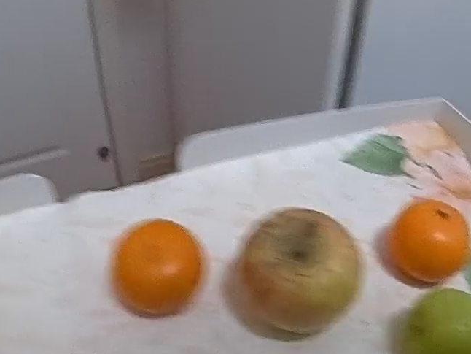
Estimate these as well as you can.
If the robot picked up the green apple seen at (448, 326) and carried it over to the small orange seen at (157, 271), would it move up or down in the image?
up
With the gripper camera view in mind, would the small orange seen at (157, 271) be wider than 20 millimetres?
yes
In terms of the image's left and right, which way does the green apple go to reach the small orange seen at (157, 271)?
left
